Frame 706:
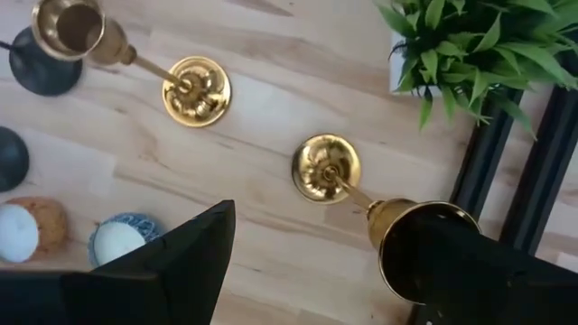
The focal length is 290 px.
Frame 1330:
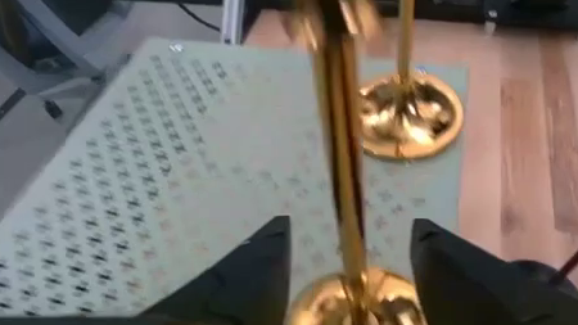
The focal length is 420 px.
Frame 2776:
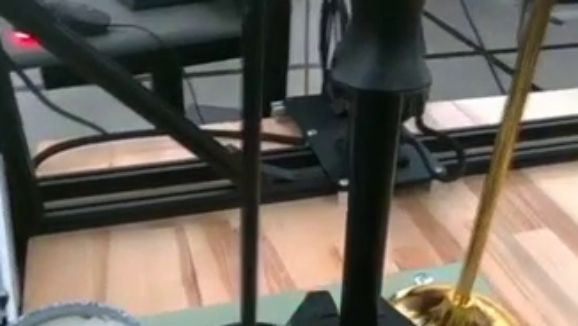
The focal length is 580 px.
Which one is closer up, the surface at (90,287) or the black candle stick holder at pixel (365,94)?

The black candle stick holder at pixel (365,94) is closer to the camera.

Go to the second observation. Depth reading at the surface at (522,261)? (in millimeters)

About 316 mm.

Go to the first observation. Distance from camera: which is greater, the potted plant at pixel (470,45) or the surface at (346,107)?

That would be the surface at (346,107).

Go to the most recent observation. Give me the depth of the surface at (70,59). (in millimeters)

I'd estimate 460 mm.

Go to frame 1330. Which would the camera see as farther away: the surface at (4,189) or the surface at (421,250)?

That's the surface at (4,189).

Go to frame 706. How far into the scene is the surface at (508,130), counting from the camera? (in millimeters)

Roughly 249 mm.

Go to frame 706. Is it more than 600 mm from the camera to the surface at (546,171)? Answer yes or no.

No

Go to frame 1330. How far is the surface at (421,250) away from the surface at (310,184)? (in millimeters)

Somewhere around 124 mm.

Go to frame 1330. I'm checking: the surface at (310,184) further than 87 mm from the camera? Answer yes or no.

Yes

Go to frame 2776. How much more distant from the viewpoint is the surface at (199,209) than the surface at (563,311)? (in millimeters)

100 mm.

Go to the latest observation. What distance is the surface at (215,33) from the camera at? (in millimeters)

Maybe 832 mm.

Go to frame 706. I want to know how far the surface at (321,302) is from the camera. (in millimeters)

Around 276 mm.

